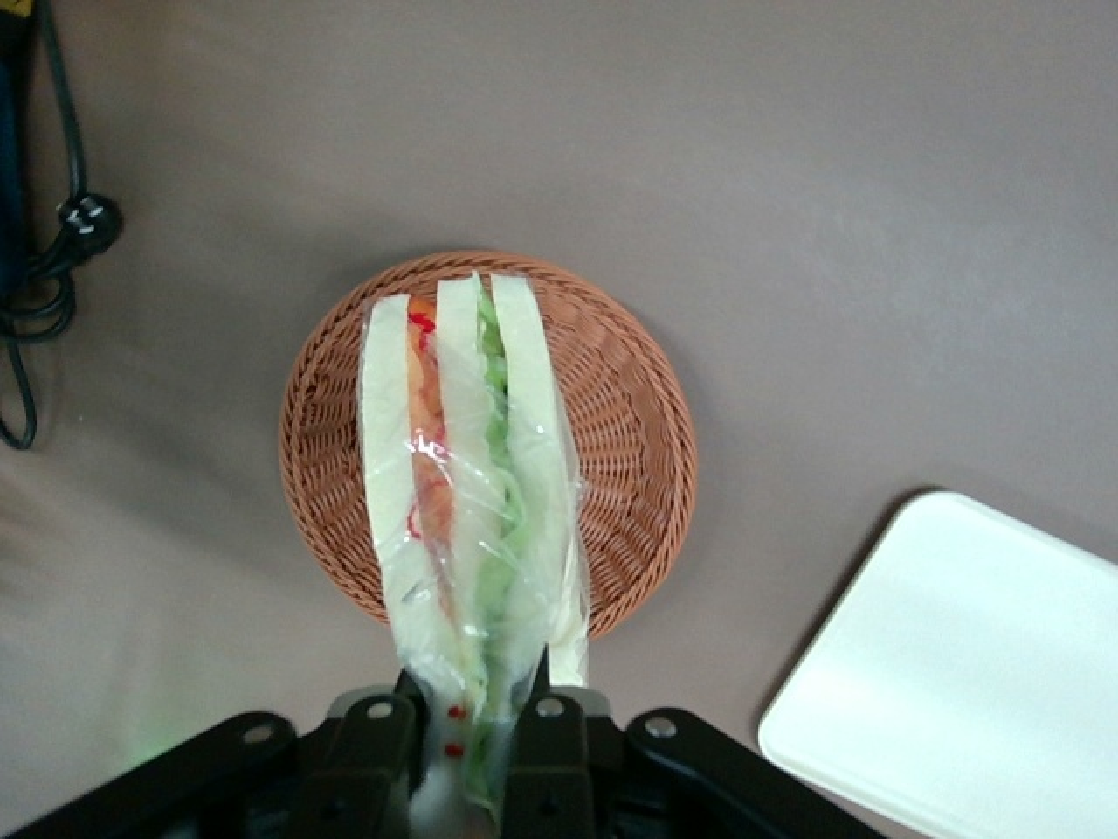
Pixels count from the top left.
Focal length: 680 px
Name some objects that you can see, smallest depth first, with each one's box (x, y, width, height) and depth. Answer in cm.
1. brown wicker basket: [280, 252, 417, 384], 49.0 cm
2. white plastic tray: [760, 493, 358, 346], 52.4 cm

